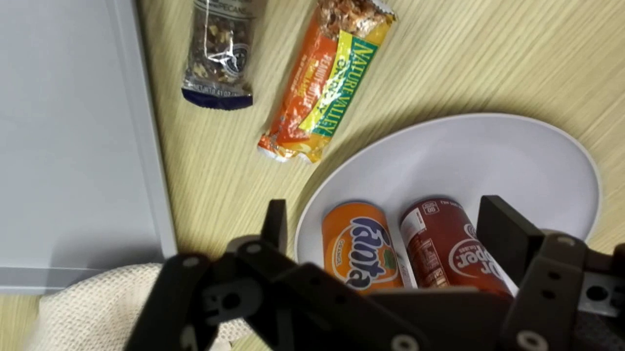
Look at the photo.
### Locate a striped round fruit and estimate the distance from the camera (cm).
Not in view.

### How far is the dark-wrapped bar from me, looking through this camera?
Around 20.8 centimetres.

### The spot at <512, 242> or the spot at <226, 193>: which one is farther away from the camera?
The spot at <226, 193>.

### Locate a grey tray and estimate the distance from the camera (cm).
<73, 122>, 24.7 centimetres

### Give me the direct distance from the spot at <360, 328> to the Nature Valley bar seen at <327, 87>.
Around 16.6 centimetres.

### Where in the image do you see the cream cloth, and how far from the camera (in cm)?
<97, 312>, 29.4 centimetres

